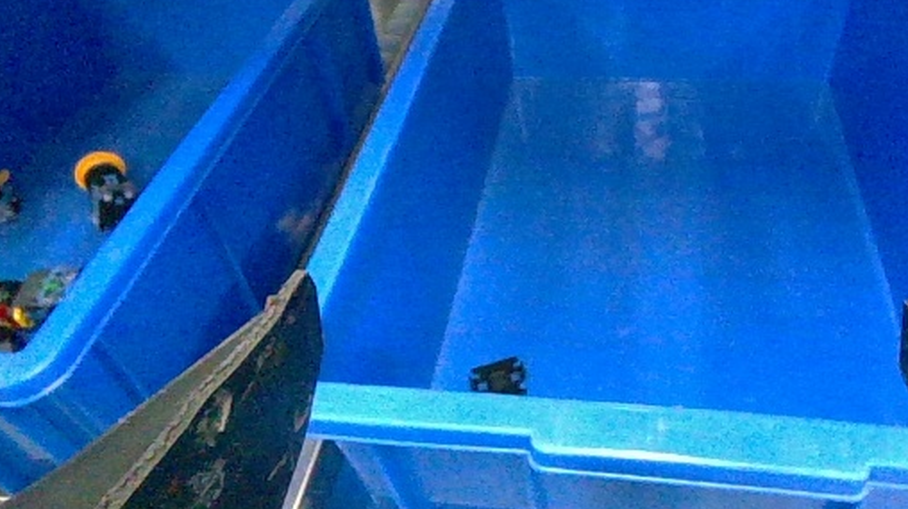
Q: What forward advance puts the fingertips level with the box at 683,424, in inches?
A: Around 4 in to go.
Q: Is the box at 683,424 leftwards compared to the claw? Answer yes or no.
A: No.
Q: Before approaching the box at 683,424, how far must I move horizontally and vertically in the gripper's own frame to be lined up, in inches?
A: Shift 2 in right and 6 in down.
